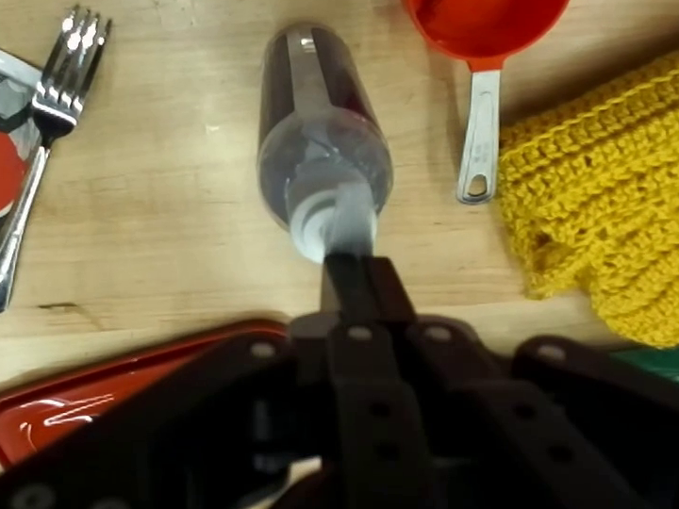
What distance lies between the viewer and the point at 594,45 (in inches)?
14.50

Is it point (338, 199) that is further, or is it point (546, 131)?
point (546, 131)

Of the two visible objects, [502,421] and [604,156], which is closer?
[502,421]

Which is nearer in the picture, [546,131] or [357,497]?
[357,497]

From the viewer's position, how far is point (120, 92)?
36.0 cm

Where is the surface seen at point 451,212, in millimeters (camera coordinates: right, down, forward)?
(63, -24, 411)

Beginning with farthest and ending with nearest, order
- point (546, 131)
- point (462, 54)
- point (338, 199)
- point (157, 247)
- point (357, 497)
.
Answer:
point (157, 247) → point (546, 131) → point (462, 54) → point (338, 199) → point (357, 497)

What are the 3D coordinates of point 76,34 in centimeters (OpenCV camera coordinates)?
(-13.5, -11.4, 33.9)

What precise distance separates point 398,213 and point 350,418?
12.49 inches

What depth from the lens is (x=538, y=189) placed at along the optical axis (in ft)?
1.189

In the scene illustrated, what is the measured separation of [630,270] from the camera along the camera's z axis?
0.390 meters

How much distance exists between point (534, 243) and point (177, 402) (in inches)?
12.67

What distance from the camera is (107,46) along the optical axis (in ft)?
1.138

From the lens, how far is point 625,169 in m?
0.355

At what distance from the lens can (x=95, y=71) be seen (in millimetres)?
347

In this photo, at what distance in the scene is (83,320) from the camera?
0.432 meters

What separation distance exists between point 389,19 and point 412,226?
4.75 inches

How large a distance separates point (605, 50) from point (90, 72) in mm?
264

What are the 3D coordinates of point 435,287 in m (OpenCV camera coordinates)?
(0.057, 0.020, 0.437)

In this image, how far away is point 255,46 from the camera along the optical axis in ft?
1.162

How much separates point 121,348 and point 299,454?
348 millimetres

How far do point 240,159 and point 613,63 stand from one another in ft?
0.652

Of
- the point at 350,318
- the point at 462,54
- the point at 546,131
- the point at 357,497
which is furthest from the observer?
the point at 546,131
